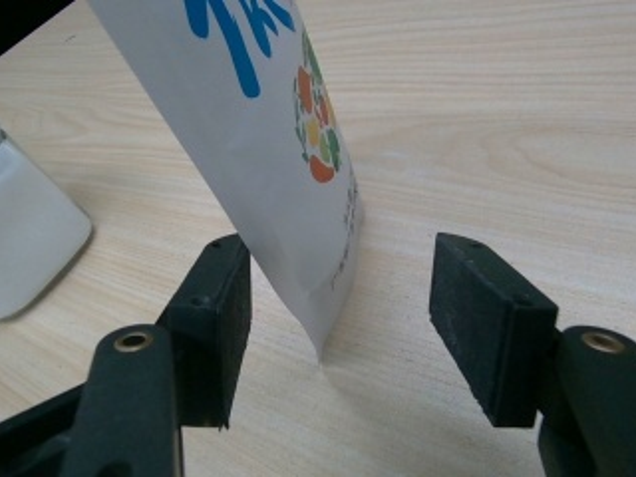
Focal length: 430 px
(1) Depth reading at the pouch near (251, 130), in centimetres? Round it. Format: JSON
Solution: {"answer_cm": 8}
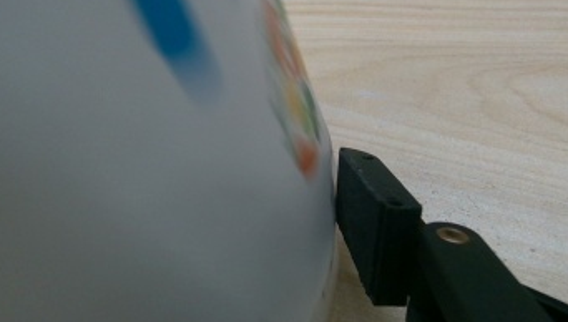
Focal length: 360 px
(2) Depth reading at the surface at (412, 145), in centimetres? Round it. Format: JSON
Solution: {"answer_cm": 14}
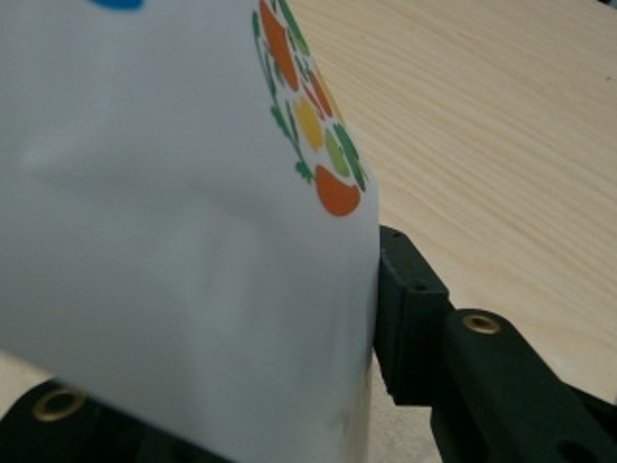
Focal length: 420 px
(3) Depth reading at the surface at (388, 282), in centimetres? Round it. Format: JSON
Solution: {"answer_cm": 9}
